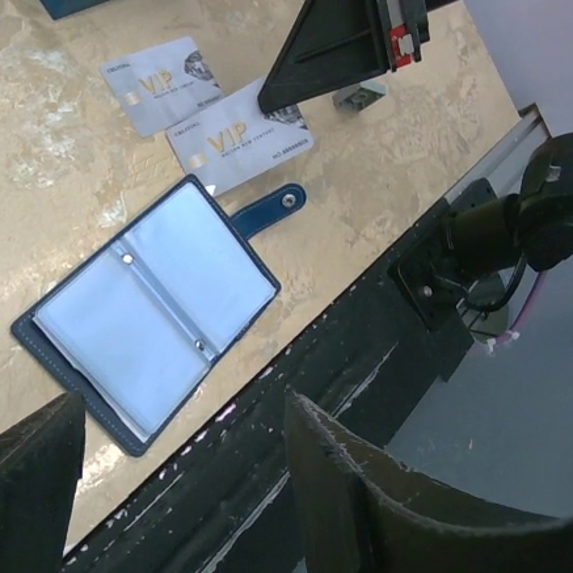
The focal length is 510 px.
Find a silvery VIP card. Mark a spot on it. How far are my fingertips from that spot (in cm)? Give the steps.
Where the fingertips would meet: pixel (183, 403), depth ≈ 14.8 cm
Silvery VIP card: pixel (164, 84), depth ≈ 35.1 cm
Ahead = object depth - fingertip depth = 35.1 - 14.8 = 20.3 cm
Right of the fingertips ≈ -2.4 cm
Down from the fingertips ≈ -18.6 cm
Distance = sqrt(ahead^2 + right^2 + down^2) = sqrt(20.3^2 + (-2.4)^2 + (-18.6)^2) = 27.6 cm
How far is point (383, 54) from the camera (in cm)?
27.6
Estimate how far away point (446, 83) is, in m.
0.548
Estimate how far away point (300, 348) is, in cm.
37.2
